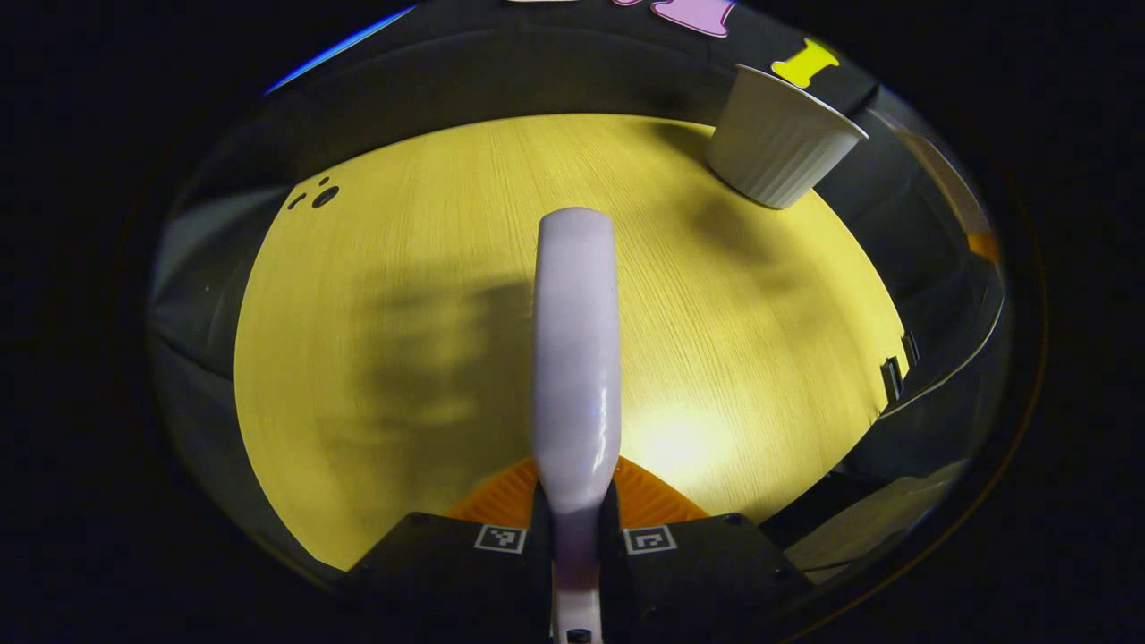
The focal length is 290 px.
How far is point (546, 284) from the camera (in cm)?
11.0
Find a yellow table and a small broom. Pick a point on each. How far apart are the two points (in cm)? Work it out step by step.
Yellow table: at (376, 358), depth ≈ 17.7 cm
Small broom: at (575, 349), depth ≈ 10.3 cm
Offset across the image ≈ 14.9 cm
Depth offset = 17.7 - 10.3 = 7.4 cm
Straight-line distance = sqrt(offset across the image^2 + depth offset^2) = sqrt(14.9^2 + 7.4^2) = 16.6 cm
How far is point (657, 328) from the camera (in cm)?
20.3
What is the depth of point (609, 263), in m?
0.11
